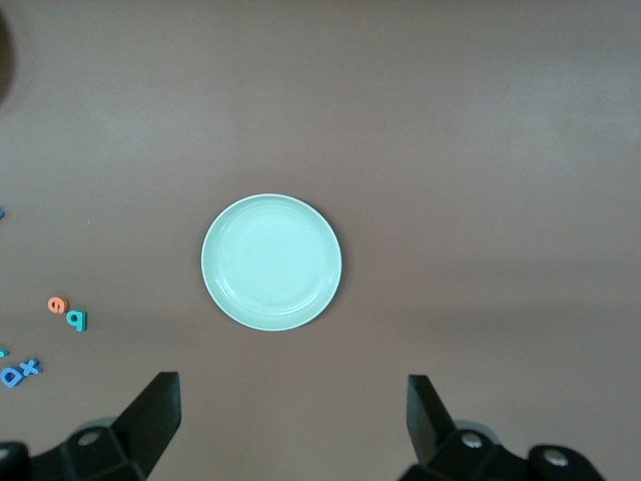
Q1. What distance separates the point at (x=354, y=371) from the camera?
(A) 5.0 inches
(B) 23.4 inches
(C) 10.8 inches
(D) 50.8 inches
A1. (B) 23.4 inches

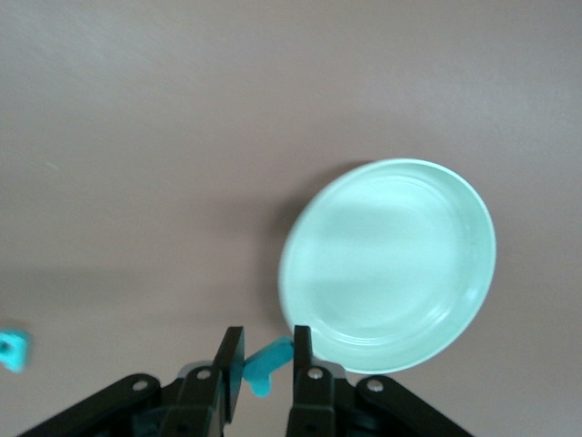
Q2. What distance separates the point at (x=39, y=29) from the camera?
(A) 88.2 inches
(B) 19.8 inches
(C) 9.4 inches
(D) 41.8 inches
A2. (C) 9.4 inches

